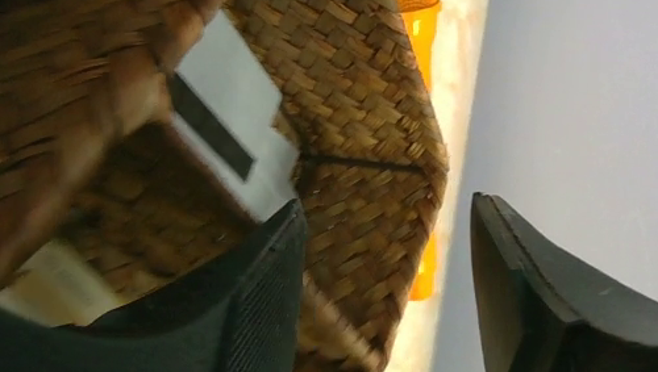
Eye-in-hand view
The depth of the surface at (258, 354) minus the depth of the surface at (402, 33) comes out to -100 millimetres.
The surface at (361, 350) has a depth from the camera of 200 millimetres.
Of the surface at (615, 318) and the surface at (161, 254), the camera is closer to the surface at (615, 318).
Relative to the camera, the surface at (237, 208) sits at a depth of 139 millimetres.
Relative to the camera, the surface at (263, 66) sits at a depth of 250 millimetres.
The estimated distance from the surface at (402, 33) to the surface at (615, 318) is 140 millimetres.
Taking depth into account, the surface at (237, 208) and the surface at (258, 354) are 49 millimetres apart.
